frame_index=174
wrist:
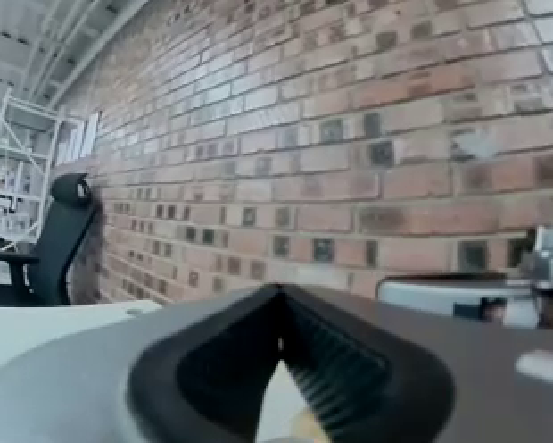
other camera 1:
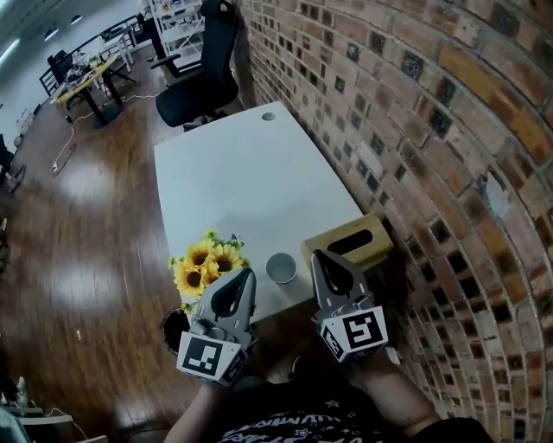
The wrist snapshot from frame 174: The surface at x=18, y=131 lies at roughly 2457 millimetres from the camera.
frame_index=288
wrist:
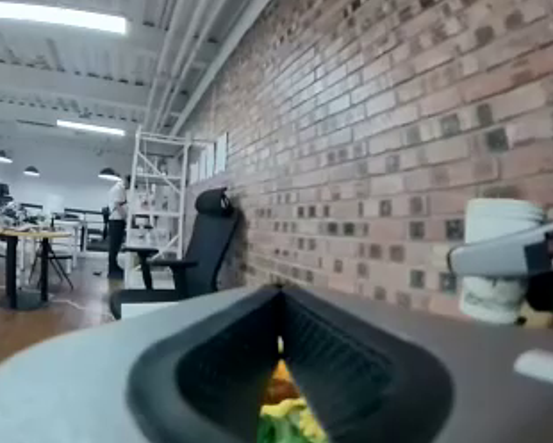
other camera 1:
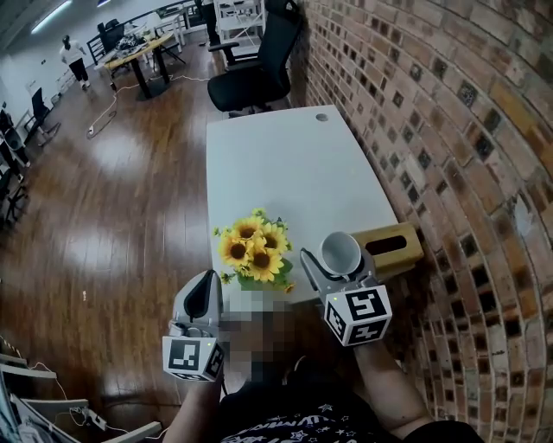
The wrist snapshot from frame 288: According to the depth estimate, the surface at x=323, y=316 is 92 millimetres from the camera.
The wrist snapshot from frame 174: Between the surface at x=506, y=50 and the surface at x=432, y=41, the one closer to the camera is the surface at x=506, y=50.
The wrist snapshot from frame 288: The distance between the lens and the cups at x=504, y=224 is 182 millimetres.
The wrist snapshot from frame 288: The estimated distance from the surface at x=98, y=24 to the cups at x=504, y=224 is 2297 millimetres.
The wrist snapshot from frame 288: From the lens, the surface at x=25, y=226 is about 1806 millimetres away.
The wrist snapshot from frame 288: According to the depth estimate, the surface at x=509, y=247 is 163 millimetres from the camera.
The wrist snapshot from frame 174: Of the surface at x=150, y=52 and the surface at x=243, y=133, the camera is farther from the surface at x=150, y=52.
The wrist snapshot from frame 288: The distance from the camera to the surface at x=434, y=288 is 578 millimetres.
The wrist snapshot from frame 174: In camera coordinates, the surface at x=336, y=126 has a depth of 495 millimetres.
